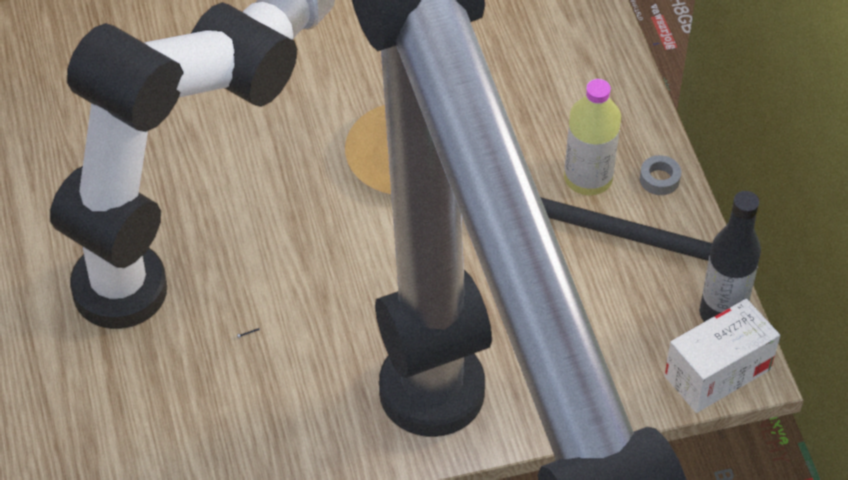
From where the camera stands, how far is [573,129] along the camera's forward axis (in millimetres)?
2639

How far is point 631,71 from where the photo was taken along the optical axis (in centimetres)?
285.6

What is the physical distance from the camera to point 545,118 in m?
2.803

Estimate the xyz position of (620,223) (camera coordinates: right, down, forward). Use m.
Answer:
(0.256, -0.022, 2.663)

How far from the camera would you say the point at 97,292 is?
2578 mm

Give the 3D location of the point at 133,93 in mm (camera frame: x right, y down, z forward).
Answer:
(-330, -166, 2319)

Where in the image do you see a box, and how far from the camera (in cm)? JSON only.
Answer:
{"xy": [721, 355], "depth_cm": 247.8}

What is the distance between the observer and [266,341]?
2.579 m

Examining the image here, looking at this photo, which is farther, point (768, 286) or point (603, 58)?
point (768, 286)

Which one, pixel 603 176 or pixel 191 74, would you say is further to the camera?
pixel 603 176

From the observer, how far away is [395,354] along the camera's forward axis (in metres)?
2.403

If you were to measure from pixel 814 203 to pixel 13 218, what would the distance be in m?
1.152

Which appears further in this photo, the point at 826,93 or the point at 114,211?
the point at 826,93

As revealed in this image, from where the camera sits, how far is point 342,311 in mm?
2608

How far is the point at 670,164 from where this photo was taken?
2731 mm

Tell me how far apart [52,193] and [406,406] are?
0.592 meters

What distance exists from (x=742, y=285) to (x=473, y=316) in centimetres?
36.5

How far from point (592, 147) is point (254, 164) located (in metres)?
0.460
